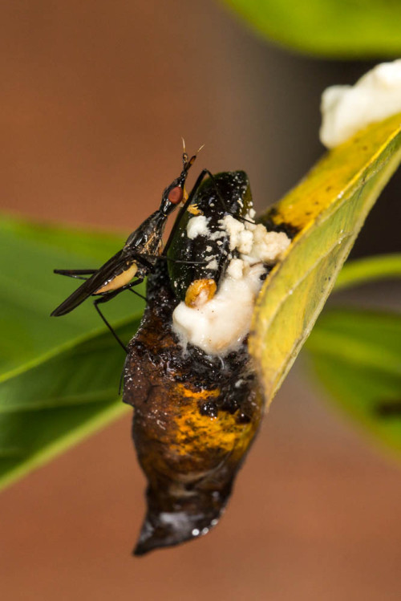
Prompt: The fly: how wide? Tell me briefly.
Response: My estimate is 0.1 inches.

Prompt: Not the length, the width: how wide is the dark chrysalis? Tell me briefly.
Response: 0.3 inches or so.

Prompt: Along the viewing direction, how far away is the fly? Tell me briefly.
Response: Roughly 2.6 inches.

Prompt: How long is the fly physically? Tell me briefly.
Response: I'd guess 0.5 inches.

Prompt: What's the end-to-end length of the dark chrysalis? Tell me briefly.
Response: 0.7 inches, roughly.

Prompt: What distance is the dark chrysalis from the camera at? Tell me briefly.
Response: The depth is 2.0 inches.

